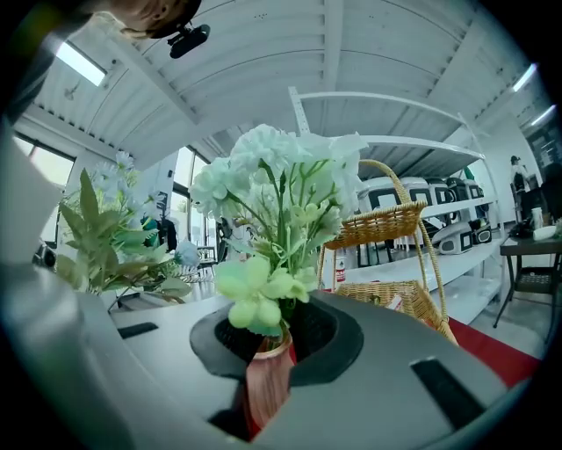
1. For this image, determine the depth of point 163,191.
261.5 cm
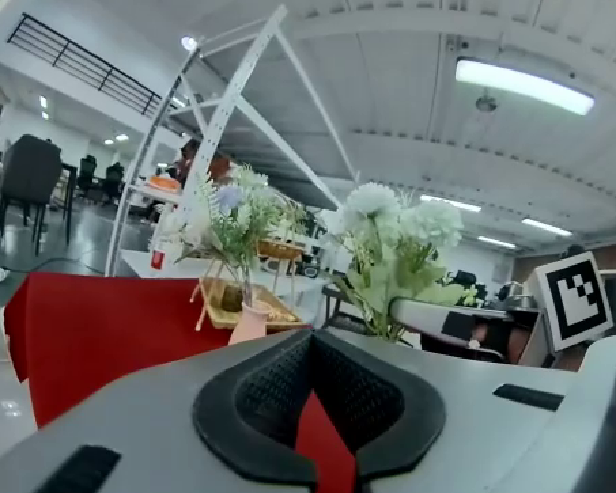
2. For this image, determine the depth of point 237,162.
140.0 cm
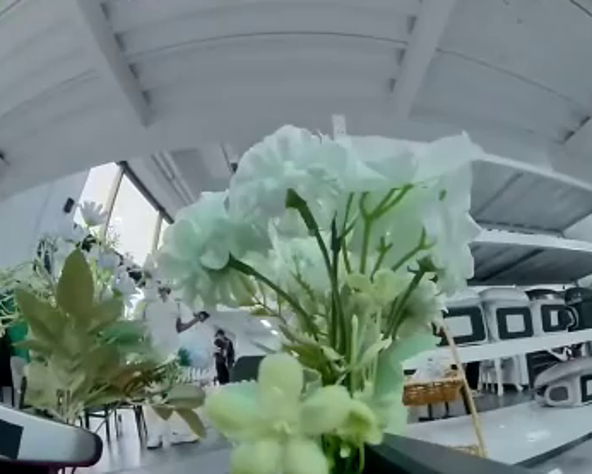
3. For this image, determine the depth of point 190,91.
187.9 cm
